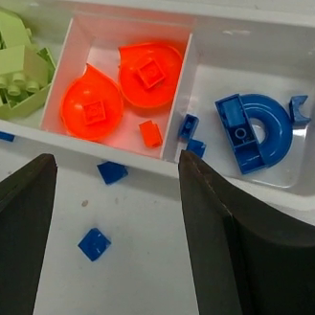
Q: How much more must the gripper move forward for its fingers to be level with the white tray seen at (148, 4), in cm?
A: 11.5 cm.
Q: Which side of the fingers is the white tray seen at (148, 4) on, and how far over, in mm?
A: 16 mm right.
